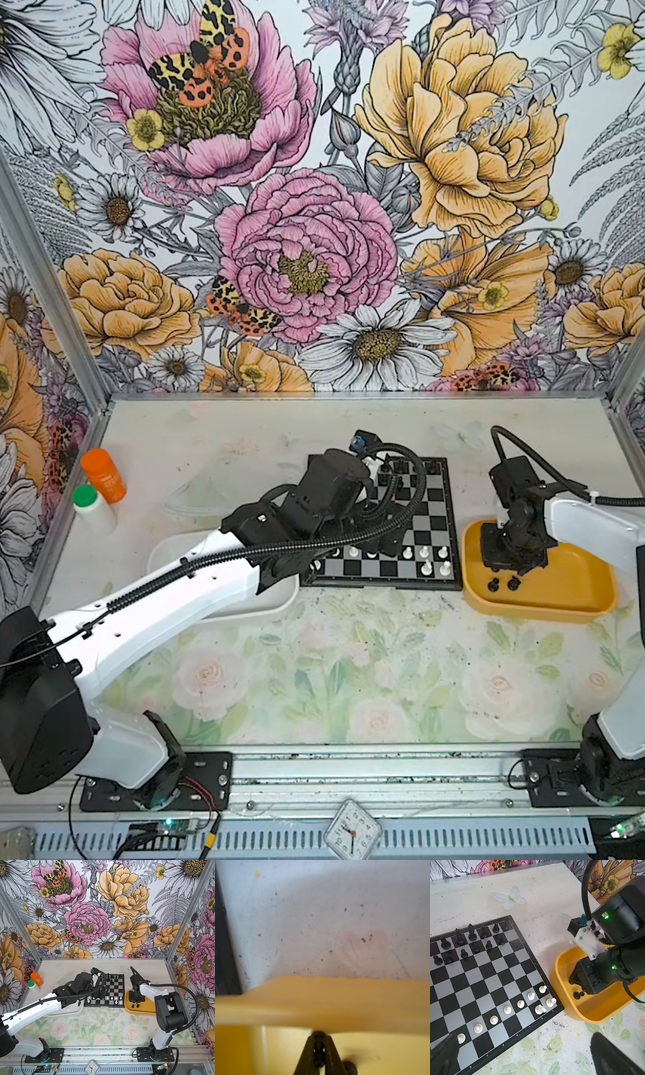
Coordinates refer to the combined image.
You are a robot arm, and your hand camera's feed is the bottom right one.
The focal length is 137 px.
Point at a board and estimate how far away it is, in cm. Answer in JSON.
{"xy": [471, 977], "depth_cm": 30.9}
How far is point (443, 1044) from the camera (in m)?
0.080
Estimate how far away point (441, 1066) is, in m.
0.073
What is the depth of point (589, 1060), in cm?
30.9
